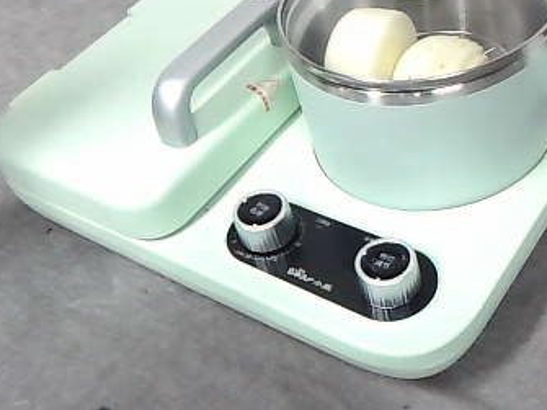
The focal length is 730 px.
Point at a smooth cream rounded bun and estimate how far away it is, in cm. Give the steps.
Location: (368, 40)
Edge pixels: (331, 33), (404, 51)
Apparent size = √((404 - 331)² + (51 - 33)²) = 75 px
Actual size ≈ 4.4 cm
Distance = focal length × actual size / apparent size = 730 × 4.4 / 75 = 42.8 cm
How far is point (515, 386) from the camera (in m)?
0.403
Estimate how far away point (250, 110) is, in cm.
46.7
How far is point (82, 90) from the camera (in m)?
0.501
